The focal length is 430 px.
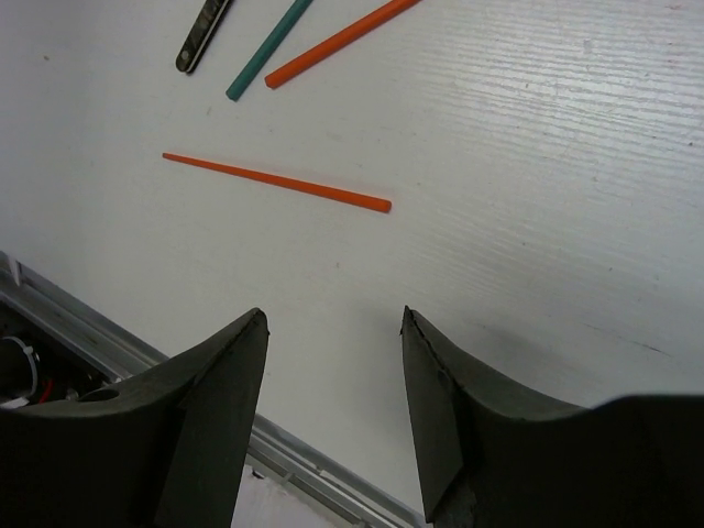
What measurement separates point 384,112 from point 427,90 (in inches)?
1.05

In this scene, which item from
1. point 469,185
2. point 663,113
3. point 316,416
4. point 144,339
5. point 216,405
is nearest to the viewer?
point 216,405

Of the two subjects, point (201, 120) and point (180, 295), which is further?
point (180, 295)

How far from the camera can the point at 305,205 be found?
277 millimetres

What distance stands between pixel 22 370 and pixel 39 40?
0.308 metres

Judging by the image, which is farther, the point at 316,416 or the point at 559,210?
the point at 316,416

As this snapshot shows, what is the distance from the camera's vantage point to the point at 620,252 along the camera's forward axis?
20.1 cm

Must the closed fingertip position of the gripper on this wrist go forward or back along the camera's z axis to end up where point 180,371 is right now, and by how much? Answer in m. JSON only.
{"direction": "back", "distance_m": 0.060}

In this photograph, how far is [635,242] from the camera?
198 millimetres

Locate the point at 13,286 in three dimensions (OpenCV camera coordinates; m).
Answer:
(-0.382, 0.018, 0.480)

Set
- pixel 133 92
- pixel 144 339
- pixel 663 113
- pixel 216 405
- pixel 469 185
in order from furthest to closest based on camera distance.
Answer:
pixel 144 339 > pixel 133 92 > pixel 469 185 > pixel 663 113 > pixel 216 405

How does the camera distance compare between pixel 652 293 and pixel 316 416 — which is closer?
pixel 652 293

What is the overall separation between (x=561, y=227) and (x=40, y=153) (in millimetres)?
452

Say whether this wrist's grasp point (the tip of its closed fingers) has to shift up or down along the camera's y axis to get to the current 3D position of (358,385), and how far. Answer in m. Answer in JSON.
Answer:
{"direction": "down", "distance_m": 0.058}

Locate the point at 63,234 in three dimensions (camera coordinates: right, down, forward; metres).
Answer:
(-0.276, -0.034, 0.406)

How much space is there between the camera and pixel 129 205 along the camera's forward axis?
35.5cm

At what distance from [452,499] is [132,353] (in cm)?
38.4

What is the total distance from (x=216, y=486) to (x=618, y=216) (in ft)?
0.658

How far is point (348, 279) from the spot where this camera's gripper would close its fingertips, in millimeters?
122

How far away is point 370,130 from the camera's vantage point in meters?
0.249

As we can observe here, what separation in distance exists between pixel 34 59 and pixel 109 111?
0.111m

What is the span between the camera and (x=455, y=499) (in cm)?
7.5

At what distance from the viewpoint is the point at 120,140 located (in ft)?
1.143

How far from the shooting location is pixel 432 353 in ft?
0.331

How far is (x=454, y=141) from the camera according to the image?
0.749 feet

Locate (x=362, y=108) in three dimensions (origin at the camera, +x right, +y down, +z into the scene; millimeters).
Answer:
(6, -94, 249)

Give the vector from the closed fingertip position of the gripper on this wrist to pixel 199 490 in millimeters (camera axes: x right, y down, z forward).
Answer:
(-24, 27, -65)
